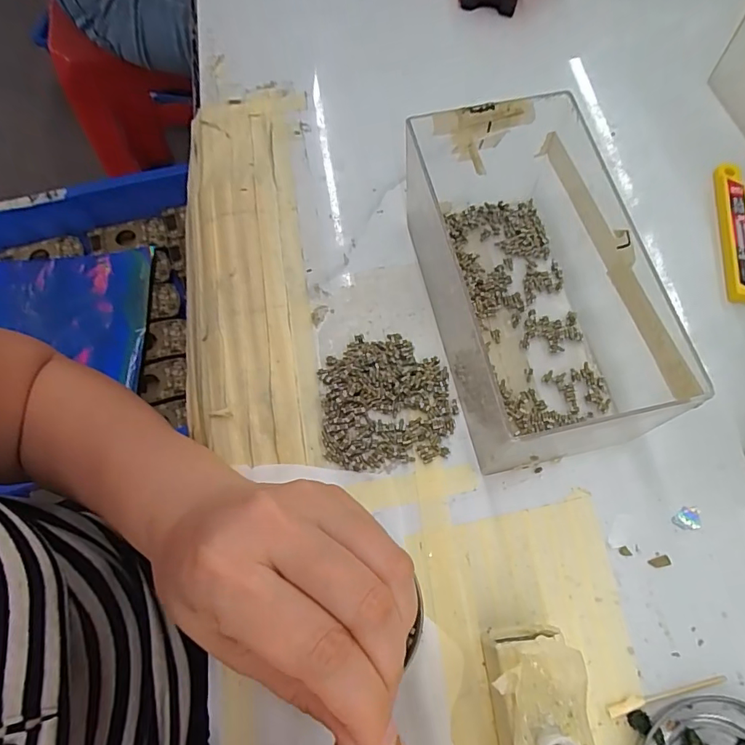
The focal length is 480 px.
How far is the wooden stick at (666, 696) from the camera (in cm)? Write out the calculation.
Opposite edges: (607, 713), (722, 675)
Physical span ≈ 5.6 cm
Apparent span = √((722 - 607)² + (713 - 675)²) = 121 px
Depth = focal length · physical span / apparent span = 480 · 5.6 / 121 = 22.2 cm
